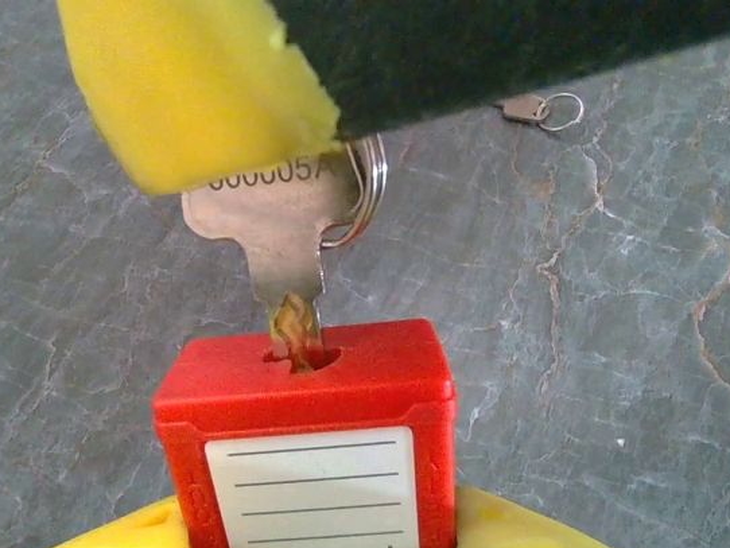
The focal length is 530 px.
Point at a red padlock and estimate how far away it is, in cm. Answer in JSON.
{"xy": [314, 477], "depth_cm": 6.8}
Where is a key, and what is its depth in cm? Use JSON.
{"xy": [275, 212], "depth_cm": 7.1}
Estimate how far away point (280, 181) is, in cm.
7.0
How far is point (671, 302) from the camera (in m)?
0.230
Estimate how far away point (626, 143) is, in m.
0.270
